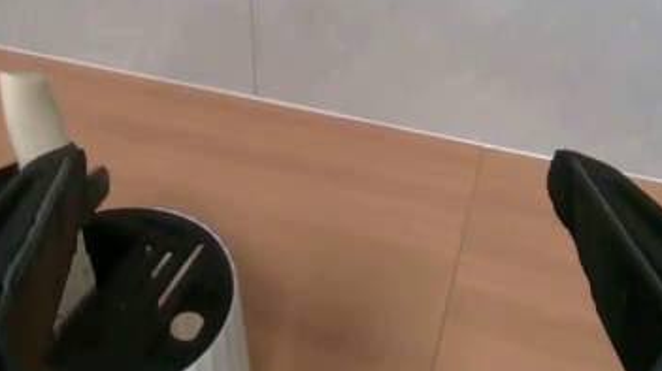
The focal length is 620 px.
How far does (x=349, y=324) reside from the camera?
1.935ft

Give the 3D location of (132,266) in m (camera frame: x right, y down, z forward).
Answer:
(-0.126, 0.052, 0.383)

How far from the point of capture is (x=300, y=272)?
0.64m

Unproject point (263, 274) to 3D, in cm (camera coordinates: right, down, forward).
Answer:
(-7.1, 9.1, 63.2)

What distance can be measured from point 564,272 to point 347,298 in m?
0.23

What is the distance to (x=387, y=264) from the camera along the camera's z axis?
2.140 feet

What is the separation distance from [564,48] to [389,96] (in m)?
0.21

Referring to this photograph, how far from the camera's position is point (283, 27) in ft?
2.57

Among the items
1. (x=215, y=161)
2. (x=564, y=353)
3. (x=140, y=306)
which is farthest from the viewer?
(x=215, y=161)

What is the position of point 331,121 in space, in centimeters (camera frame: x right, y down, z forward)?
(-0.2, -8.8, 84.8)

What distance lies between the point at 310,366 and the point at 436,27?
0.41 m

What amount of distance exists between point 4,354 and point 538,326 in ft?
1.90

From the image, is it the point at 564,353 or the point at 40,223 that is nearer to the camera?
the point at 40,223

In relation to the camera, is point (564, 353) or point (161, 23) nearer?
point (564, 353)

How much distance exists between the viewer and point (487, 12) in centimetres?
69.8

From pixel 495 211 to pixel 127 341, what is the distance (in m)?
0.49

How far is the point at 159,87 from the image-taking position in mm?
907

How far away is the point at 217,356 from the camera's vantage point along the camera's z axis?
35.3 centimetres

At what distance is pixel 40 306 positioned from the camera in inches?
3.70

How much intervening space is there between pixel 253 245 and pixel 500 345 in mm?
265

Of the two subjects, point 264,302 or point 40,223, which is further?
point 264,302

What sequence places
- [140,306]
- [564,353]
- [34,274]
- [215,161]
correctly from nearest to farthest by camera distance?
[34,274], [140,306], [564,353], [215,161]

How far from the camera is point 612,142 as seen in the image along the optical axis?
75.7 centimetres
